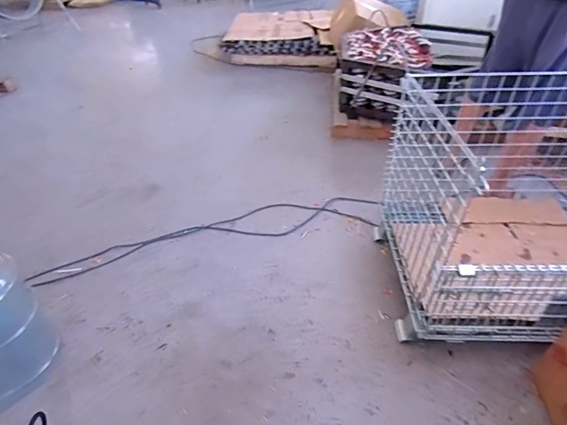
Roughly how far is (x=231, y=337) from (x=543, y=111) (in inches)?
48.10

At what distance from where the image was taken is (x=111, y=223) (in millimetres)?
1676

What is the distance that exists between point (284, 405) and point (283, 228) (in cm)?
70.4

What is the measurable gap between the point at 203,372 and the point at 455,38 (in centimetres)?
224.9

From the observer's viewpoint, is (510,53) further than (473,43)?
No

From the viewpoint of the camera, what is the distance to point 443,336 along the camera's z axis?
1016 mm

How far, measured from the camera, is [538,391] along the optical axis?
3.304 feet

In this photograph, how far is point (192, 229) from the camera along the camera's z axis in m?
1.573

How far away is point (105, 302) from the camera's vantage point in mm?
1267

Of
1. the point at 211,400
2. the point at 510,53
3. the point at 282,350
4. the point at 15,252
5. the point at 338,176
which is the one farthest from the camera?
the point at 338,176

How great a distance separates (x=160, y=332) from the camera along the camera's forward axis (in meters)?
1.167

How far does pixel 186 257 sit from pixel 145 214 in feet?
1.504

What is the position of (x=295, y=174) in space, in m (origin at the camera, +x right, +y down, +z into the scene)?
(0.058, -0.197, 1.960)

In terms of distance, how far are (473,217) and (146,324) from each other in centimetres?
116.6

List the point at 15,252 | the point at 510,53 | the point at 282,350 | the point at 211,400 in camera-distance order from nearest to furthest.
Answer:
the point at 211,400 < the point at 282,350 < the point at 510,53 < the point at 15,252

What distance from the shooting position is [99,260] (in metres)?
1.436

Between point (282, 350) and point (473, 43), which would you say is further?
point (473, 43)

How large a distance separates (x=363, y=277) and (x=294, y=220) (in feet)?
1.278

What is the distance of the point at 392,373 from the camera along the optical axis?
41.60 inches

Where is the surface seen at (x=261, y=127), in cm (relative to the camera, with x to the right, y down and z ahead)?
(-13.1, -50.4, 221.2)

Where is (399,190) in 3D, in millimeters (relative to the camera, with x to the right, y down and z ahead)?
(396, -77, 1304)

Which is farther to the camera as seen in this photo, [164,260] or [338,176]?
[338,176]

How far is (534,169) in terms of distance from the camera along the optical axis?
1375 millimetres
